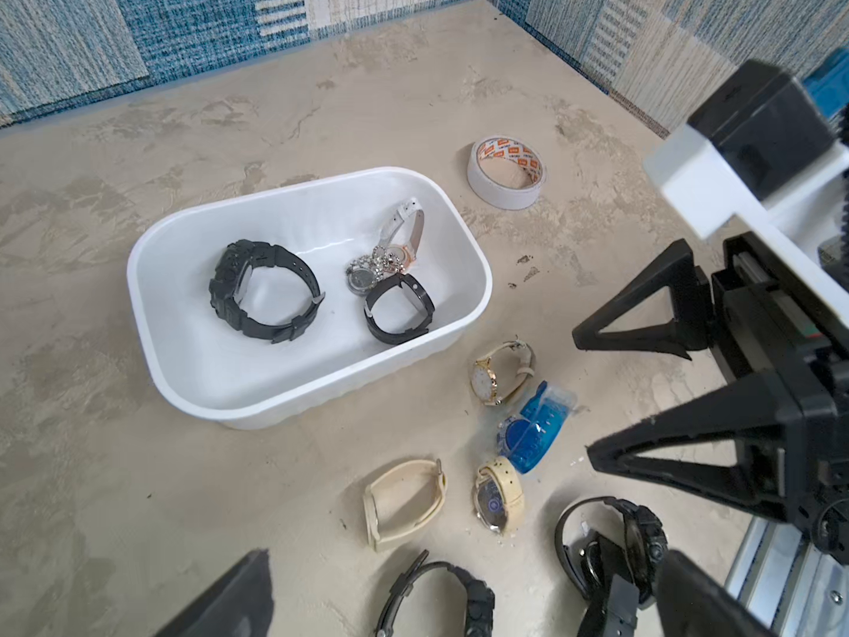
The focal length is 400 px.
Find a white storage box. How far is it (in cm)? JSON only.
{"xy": [240, 381], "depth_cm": 30.5}
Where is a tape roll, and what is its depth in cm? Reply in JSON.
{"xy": [510, 197], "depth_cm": 43.7}
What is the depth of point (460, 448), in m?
0.318
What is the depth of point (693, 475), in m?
0.171
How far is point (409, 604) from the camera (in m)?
0.266
